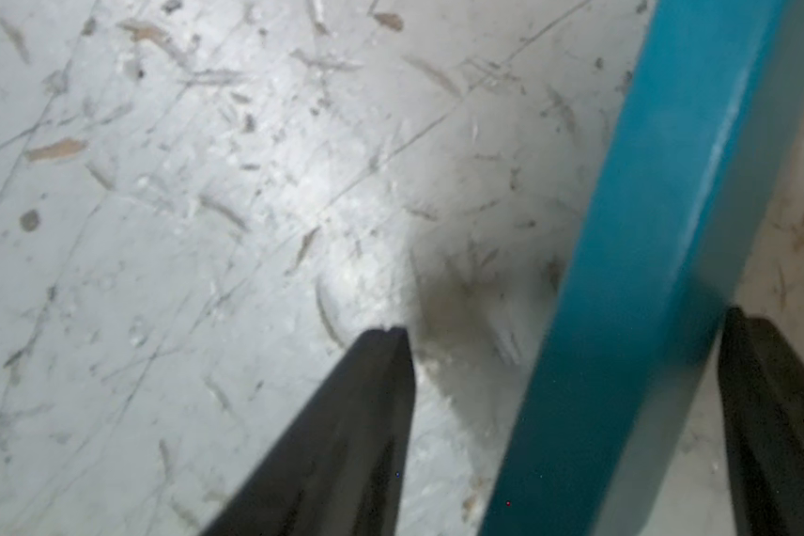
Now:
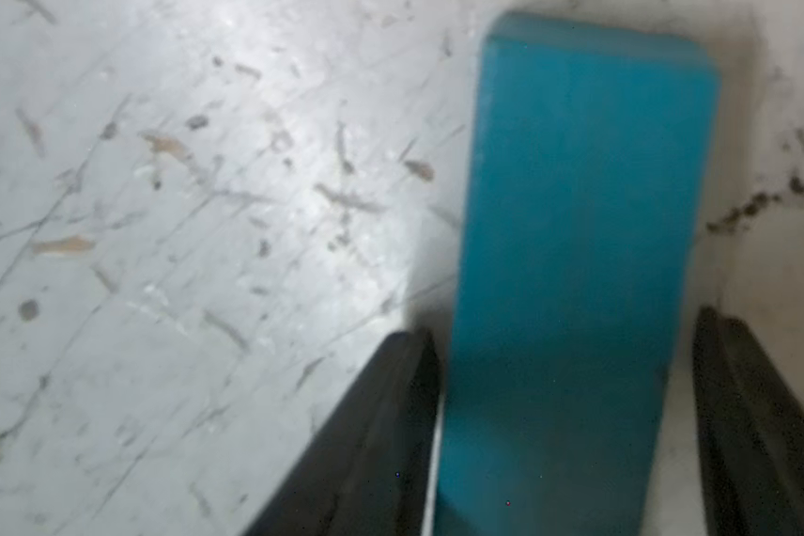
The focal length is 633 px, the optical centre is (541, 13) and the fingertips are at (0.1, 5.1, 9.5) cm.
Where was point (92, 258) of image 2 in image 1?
[86, 157]
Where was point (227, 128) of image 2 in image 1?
[201, 7]
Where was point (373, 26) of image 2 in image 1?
out of view
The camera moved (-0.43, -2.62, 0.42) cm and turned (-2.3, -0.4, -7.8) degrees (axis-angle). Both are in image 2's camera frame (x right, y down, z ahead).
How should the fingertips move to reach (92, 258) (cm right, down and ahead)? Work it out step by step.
Match in image 1: (86, 157)
Lens distortion: small
With the camera's turn undone = (86, 157) rotated by (2.3, 0.4, 7.8) degrees = (82, 68)
Disparity in y = 68 - 258 = -190 px
Pixels from centre = 68 - 13 = 55 px
Depth = (focal length * move down - pixels from centre * move ahead) / disparity = (633 * (-2.62) - 55 * 0.42) / (-190) = (-1658.46 - 23.1) / (-190) = -1681.56 / (-190) = 8.9 cm
Right of the camera: about -6.3 cm
Down from the camera: about 3.2 cm
Offset = (right, down, depth) - fingertips = (-6.3, 3.2, 8.9) - (0.1, 5.1, 9.5) = (-6.4, -1.9, -0.6) cm
Is that point where the fingertips would close? no
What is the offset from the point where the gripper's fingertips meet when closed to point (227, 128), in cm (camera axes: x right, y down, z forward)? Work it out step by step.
Match in image 1: (201, 7)
Lens distortion: small
With the camera's turn undone = (201, 7) rotated by (2.3, 0.4, 7.8) degrees = (211, -64)
Disparity in y = -64 - 128 = -192 px
Pixels from centre = -64 - 13 = -77 px
Depth = (focal length * move down - pixels from centre * move ahead) / disparity = (633 * (-2.62) - (-77) * 0.42) / (-192) = (-1658.46 - (-32.34)) / (-192) = -1626.12 / (-192) = 8.5 cm
Right of the camera = (x - centre x) * depth / focal length = (227 - 541) * 8.5 / 633 = -4.2 cm
Down from the camera = (y - centre y) * depth / focal length = (128 - 13) * 8.5 / 633 = 1.5 cm
Offset = (right, down, depth) - fingertips = (-4.2, 1.5, 8.5) - (0.1, 5.1, 9.5) = (-4.3, -3.6, -1.0) cm
Is that point where the fingertips would close? no
